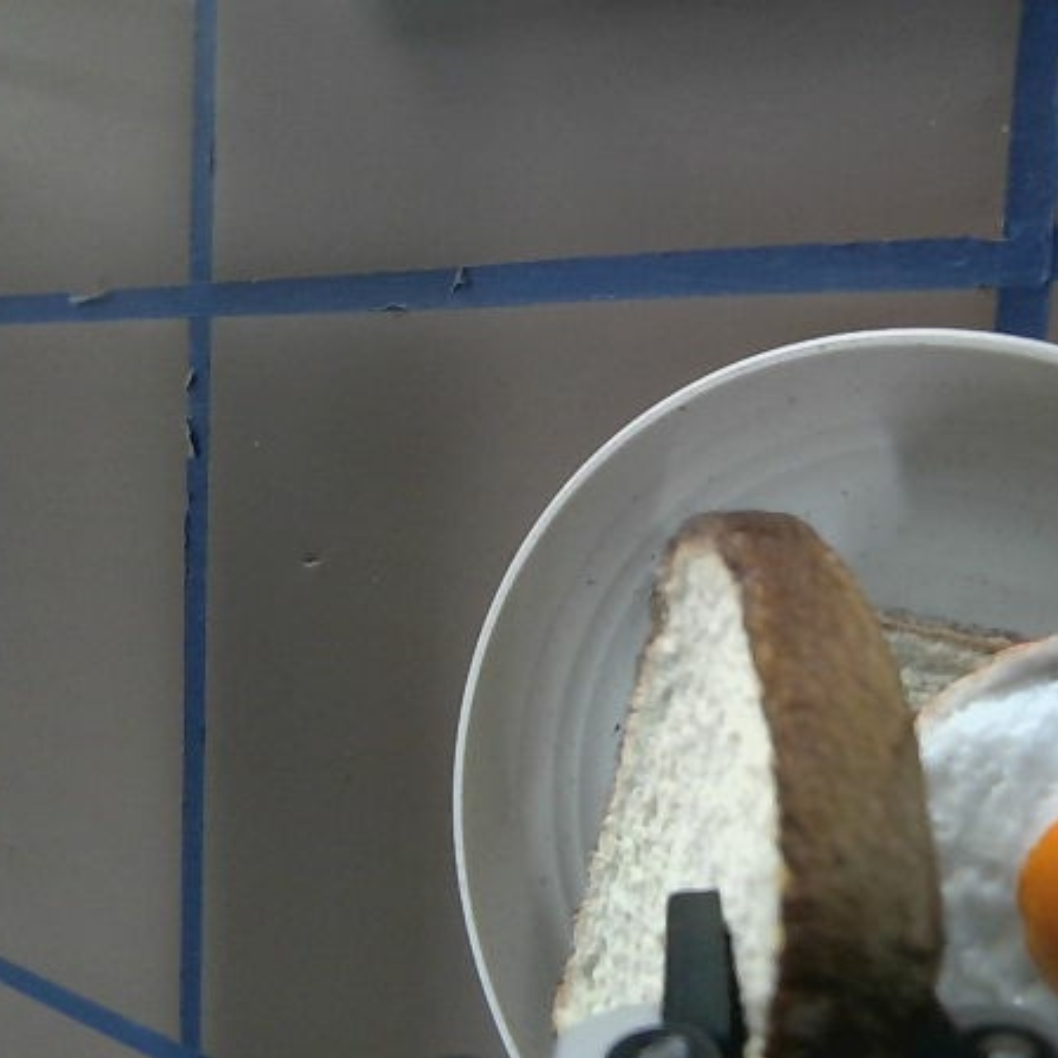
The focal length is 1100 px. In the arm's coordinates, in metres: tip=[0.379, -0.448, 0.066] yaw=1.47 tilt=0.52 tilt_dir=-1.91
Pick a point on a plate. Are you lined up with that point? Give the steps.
Plate: at (1007, 482)
Going straight down, the gripper lands at: (926, 851)
Error right in the image ≈ 0.021 m
Error up in the image ≈ 0.072 m
Image right, in the arm's axes = (cos(yaw), sin(yaw)) = (cos(1.47), sin(1.47)) = (0.101, 0.995)
Image up, in the arm's axes = (-sin(yaw), cos(yaw)) = (-0.995, 0.101)
Move = error right × image right + error up × image up = 0.021 × (0.101, 0.995) + 0.072 × (-0.995, 0.101) = (-0.070, 0.028) m
Target = tip + move = (0.379, -0.448) + (-0.070, 0.028) = (0.309, -0.420) m
Distance to move = √((-0.070)² + 0.028²) = 0.075 m
Lined up (within 0.02 m)? 0.075 ≥ 0.02, so no
